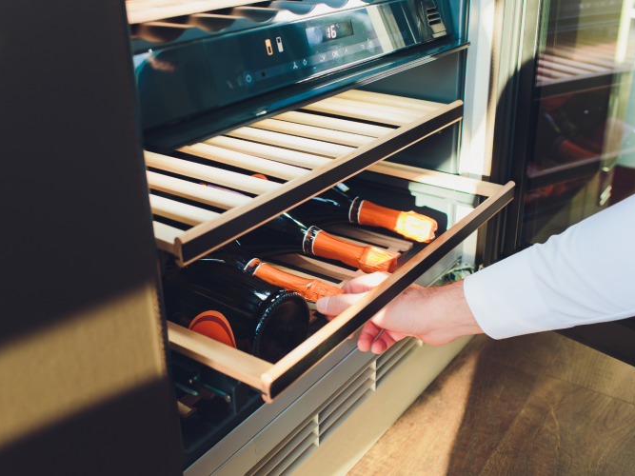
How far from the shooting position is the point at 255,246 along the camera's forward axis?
1131 mm

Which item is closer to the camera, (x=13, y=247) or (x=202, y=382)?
(x=13, y=247)

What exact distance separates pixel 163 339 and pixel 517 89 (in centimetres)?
88

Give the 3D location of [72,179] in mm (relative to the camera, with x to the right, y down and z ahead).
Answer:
(-218, -52, 476)

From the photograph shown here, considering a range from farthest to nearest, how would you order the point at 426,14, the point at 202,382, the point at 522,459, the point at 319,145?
the point at 522,459
the point at 426,14
the point at 319,145
the point at 202,382

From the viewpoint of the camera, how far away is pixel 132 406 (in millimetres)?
584

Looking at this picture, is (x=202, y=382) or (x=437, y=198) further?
(x=437, y=198)

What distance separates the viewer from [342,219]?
118 centimetres

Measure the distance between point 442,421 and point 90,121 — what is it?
3.84 ft

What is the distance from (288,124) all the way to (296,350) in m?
0.45

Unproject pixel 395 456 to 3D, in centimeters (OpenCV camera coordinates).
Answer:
(18, 52, 125)

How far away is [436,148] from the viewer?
122cm

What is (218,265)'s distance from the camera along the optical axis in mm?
901

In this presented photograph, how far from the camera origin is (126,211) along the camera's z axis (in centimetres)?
52

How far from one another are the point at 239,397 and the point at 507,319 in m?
0.43

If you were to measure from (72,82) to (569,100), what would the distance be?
130 cm

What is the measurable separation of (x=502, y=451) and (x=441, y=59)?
916 mm

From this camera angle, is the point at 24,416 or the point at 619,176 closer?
the point at 24,416

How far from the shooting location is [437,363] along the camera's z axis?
58.3 inches

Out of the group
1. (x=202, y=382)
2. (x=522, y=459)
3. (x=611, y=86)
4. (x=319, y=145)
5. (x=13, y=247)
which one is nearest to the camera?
(x=13, y=247)

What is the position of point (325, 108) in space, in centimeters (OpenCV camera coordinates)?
(1, -24, 99)

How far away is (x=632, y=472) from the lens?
1191 mm

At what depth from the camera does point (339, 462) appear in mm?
1150
